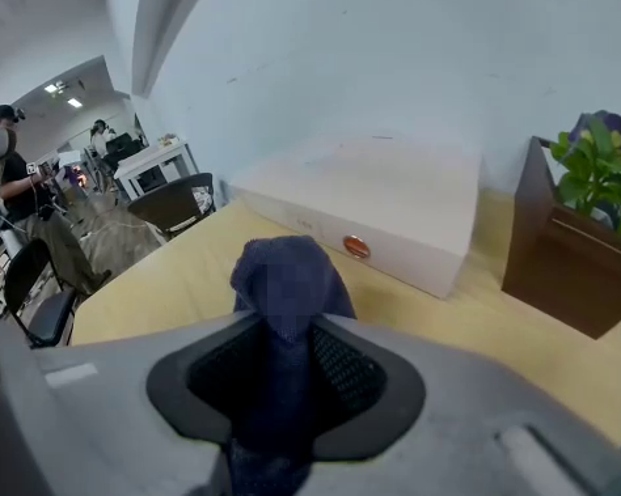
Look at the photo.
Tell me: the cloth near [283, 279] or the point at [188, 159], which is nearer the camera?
cloth near [283, 279]
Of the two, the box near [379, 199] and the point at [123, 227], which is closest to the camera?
box near [379, 199]
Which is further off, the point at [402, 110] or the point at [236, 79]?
point at [236, 79]
